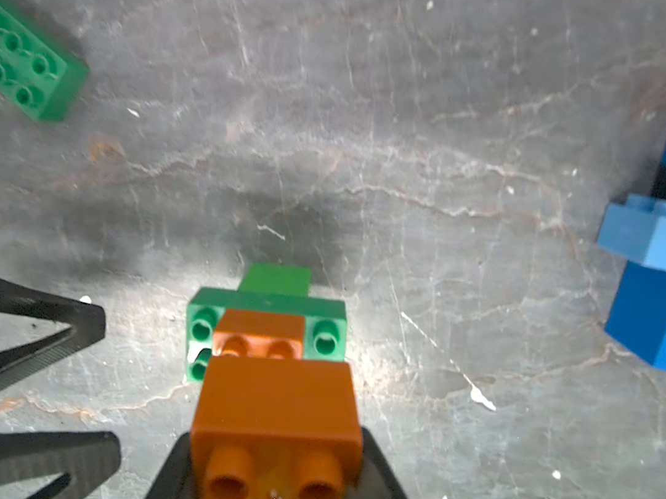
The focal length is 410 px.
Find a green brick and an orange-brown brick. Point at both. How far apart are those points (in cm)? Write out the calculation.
Green brick: pixel (16, 56), depth ≈ 19.7 cm
Orange-brown brick: pixel (275, 429), depth ≈ 7.6 cm
Offset across the image ≈ 16.3 cm
Depth offset = 19.7 − 7.6 = 12.1 cm
Distance = √(offset across the image² + depth offset²) = √(16.3² + 12.1²) = 20.3 cm
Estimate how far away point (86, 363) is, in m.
0.242
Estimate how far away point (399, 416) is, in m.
0.222
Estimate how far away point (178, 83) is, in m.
0.208
